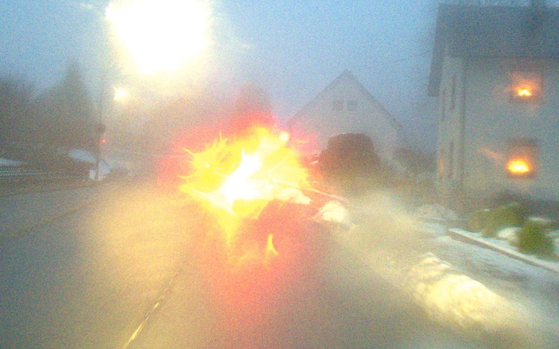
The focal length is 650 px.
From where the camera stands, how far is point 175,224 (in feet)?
49.4

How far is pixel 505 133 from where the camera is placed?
24.3 metres

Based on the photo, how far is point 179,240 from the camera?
12.2m

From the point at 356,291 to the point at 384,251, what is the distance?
2.54m

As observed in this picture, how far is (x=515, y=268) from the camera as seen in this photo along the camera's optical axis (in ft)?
30.8

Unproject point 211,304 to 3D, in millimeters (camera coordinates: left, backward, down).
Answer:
(751, -7190, 1371)

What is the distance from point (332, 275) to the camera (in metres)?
8.88

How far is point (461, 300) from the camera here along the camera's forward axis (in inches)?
254

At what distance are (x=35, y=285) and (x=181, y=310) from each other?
2.05 meters

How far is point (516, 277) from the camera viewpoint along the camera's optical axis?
8.61m

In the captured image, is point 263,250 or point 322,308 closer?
point 322,308

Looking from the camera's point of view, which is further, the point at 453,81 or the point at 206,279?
the point at 453,81

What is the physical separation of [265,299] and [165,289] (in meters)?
1.21

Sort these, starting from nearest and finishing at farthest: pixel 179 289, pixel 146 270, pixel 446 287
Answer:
pixel 446 287 → pixel 179 289 → pixel 146 270

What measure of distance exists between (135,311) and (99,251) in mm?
4088

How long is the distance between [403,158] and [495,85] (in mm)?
21257

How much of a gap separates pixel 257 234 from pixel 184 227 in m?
2.18

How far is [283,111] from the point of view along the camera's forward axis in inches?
1560

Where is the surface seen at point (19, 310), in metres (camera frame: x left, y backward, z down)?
(2.65, -6.66, 1.32)

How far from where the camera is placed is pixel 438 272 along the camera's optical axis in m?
7.64

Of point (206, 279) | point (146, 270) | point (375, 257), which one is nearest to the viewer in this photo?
point (206, 279)

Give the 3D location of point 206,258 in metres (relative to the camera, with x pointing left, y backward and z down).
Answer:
(1.15, -10.19, 1.26)

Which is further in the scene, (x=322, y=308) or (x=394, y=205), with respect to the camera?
(x=394, y=205)
